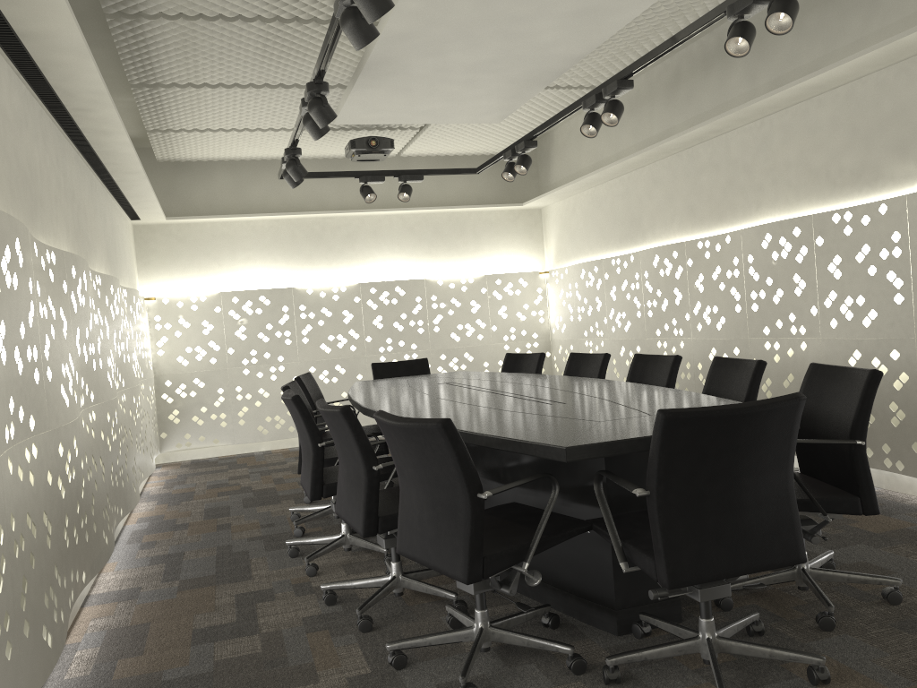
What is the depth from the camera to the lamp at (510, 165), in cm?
514.6
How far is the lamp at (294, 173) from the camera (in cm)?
479.7
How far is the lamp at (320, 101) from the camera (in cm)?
342.6
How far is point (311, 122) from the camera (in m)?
3.577
